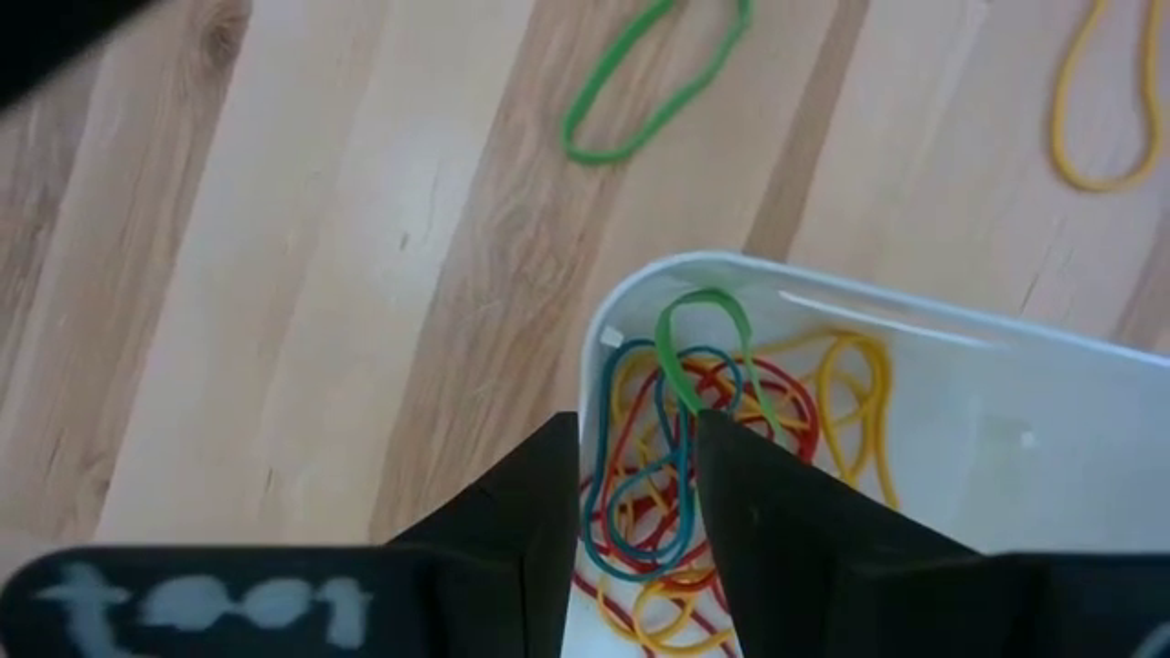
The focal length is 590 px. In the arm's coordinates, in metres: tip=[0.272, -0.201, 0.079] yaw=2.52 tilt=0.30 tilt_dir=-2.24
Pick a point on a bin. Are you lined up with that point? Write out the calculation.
Bin: pixel (951, 439)
Where the gripper would land: (618, 382)
Offset right in the image ≈ 0.108 m
Offset up in the image ≈ -0.020 m
Image right, in the arm's axes = (cos(yaw), sin(yaw)) = (cos(2.52), sin(2.52)) = (-0.813, 0.582)
Image up, in the arm's axes = (-sin(yaw), cos(yaw)) = (-0.582, -0.813)
Move = offset right · image right + offset up · image up = 0.108 · (-0.813, 0.582) + (-0.020) · (-0.582, -0.813) = (-0.076, 0.079) m
New position = tip + move = (0.272, -0.201) + (-0.076, 0.079) = (0.196, -0.122) m
Length of the move = √((-0.076)² + 0.079²) = 0.110 m
Lined up (within 0.02 m)? 0.110 ≥ 0.02, so no
